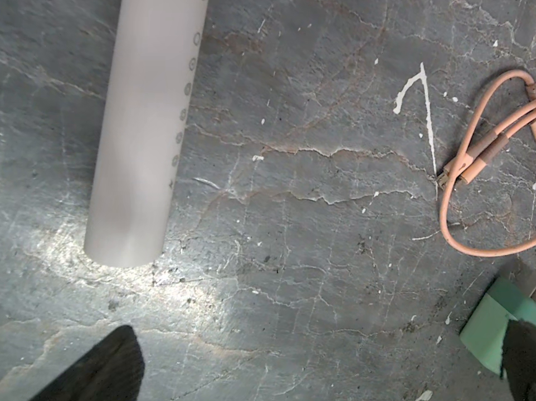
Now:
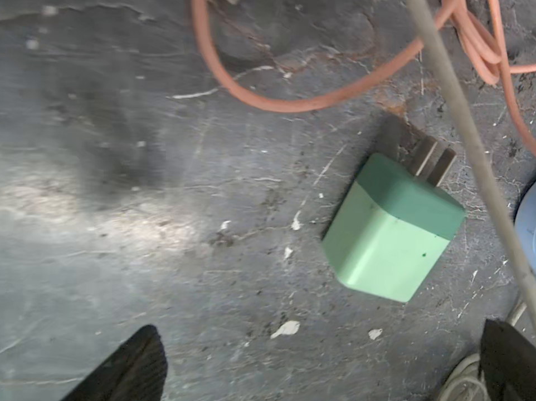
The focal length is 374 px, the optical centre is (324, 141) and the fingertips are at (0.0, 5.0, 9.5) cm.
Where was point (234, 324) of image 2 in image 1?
[399, 389]
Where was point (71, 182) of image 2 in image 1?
[354, 286]
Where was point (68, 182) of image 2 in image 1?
[353, 286]
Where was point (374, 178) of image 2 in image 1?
[507, 296]
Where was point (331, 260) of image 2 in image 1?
[463, 347]
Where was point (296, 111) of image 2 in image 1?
[476, 255]
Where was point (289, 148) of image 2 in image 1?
[456, 271]
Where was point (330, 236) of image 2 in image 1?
[466, 331]
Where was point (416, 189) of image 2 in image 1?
[535, 307]
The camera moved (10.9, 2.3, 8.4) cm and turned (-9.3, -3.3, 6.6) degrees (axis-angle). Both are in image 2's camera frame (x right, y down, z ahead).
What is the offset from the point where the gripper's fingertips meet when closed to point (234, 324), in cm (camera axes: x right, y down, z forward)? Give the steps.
Match in image 1: (399, 389)
Lens distortion: small
With the camera's turn undone = (399, 389) rotated by (9.3, 3.3, -6.6) degrees = (437, 302)
Shift in x = 437 - 234 = 203 px
Pixels from centre = 437 - 324 = 113 px
Depth = (focal length * move right - pixels from centre * move ahead) / shift = (374 * 10.9 - 113 * 8.4) / 203 = (4076.6 - 949.2) / 203 = 3127.4 / 203 = 15.4 cm
Right of the camera ≈ -3.7 cm
Down from the camera ≈ 7.1 cm
From the fingertips = (right, down, depth) - fingertips = (-3.7, 7.1, 15.4) - (0.0, 5.0, 9.5) = (-3.7, 2.1, 5.9) cm
If I closed now, would that point be between the fingertips? no
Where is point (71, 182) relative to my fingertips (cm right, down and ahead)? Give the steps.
Match in image 1: (354, 286)
Lens distortion: small
With the camera's turn undone = (354, 286) rotated by (9.3, 3.3, -6.6) degrees = (386, 215)
Shift in x = 386 - 71 = 315 px
Pixels from centre = 386 - 324 = 62 px
Depth = (focal length * move right - pixels from centre * move ahead) / shift = (374 * 10.9 - 62 * 8.4) / 315 = (4076.6 - 520.8) / 315 = 3555.8 / 315 = 11.3 cm
Right of the camera = (x - centre x) * depth / focal length = (71 - 324) * 11.3 / 374 = -7.6 cm
Down from the camera = (y - centre y) * depth / focal length = (182 - 141) * 11.3 / 374 = 1.2 cm
From the fingertips = (right, down, depth) - fingertips = (-7.6, 1.2, 11.3) - (0.0, 5.0, 9.5) = (-7.6, -3.8, 1.8) cm
If I closed now, would that point be between the fingertips? no
